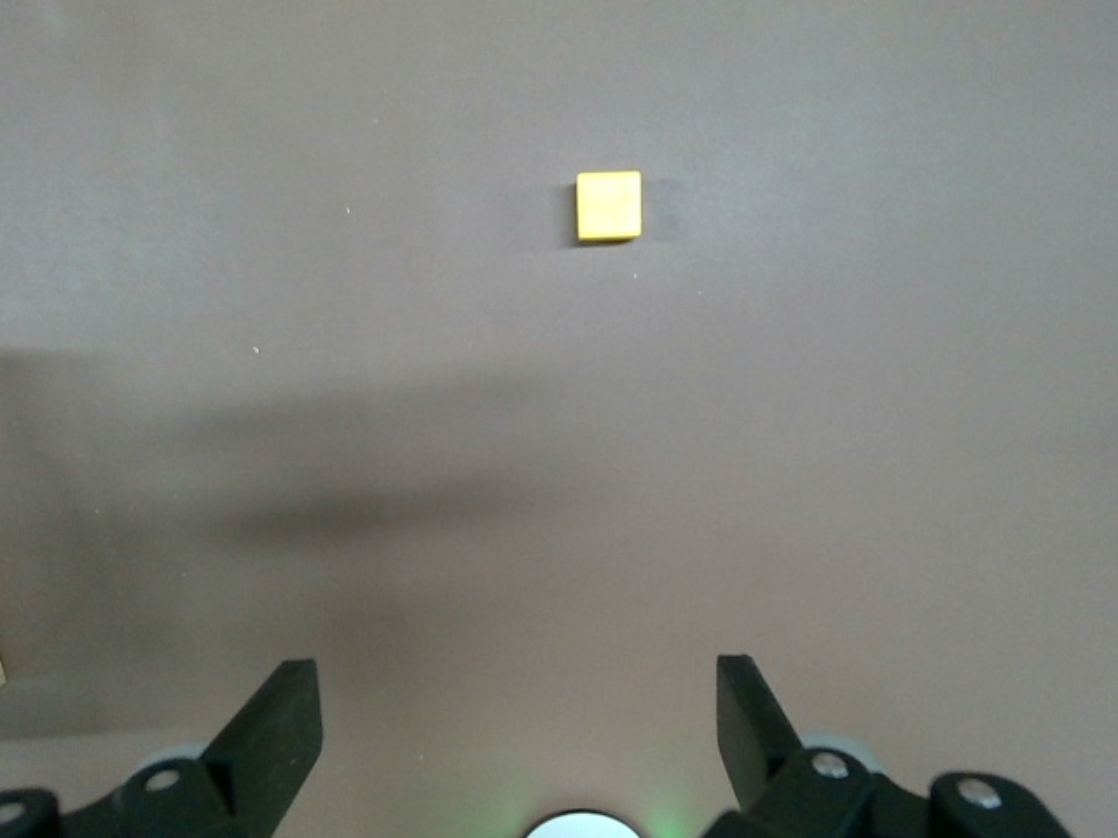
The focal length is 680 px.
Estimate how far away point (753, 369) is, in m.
0.613
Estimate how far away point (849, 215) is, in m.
0.581
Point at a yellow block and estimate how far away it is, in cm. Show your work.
Location: (607, 196)
Opposite edges: (608, 171), (608, 240)
Apparent size = 240 − 171 = 69 px
Real size ≈ 5.3 cm
Depth = focal length × real size ÷ apparent size = 680 × 5.3 ÷ 69 = 52.2 cm
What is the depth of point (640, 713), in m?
0.693
